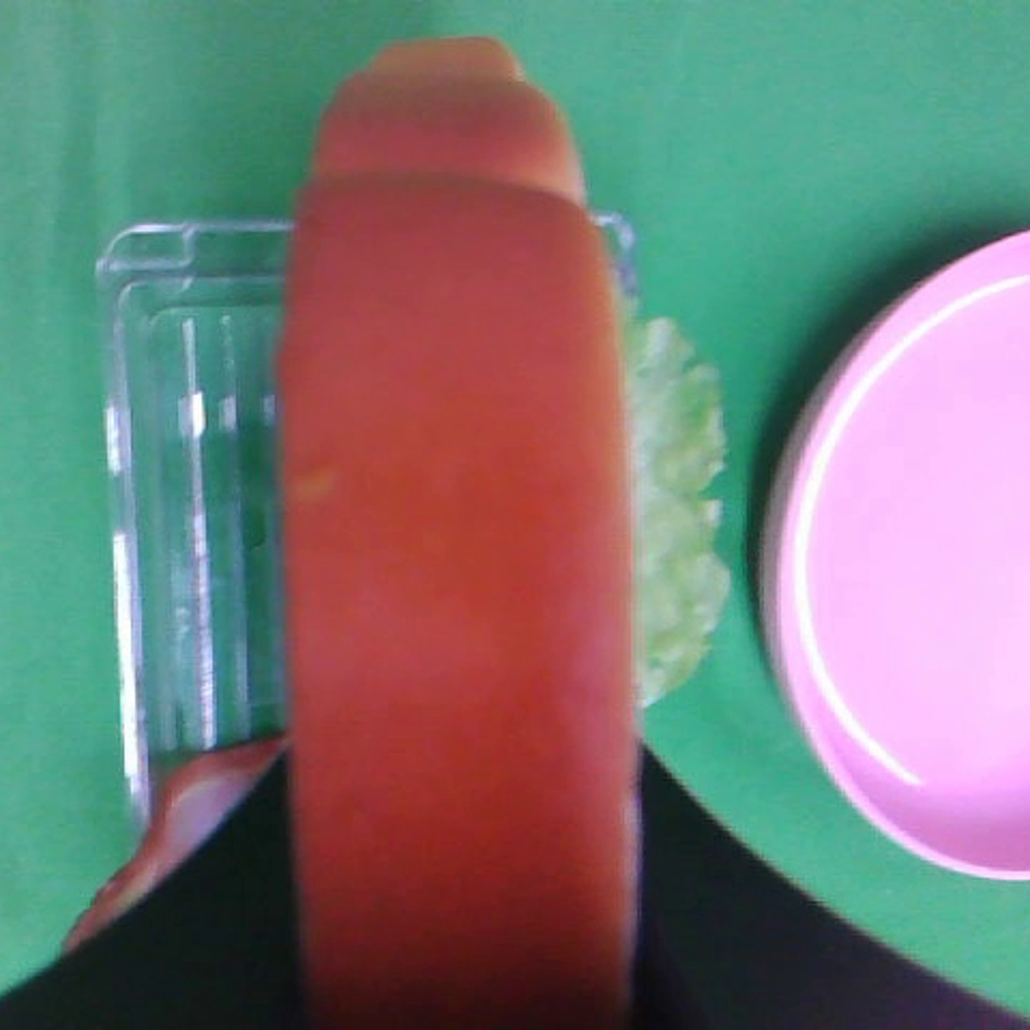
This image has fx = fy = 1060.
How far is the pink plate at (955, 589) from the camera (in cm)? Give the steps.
Real size: about 19.0 cm
Edge pixels: (953, 265), (953, 867)
Size in the image = 867 - 265 = 602 px
Distance from the camera = focal length * real size / size in the image = 1060 * 19.0 / 602 = 33.5 cm
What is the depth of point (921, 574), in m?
0.357
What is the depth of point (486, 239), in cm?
6.1
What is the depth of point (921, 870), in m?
0.378
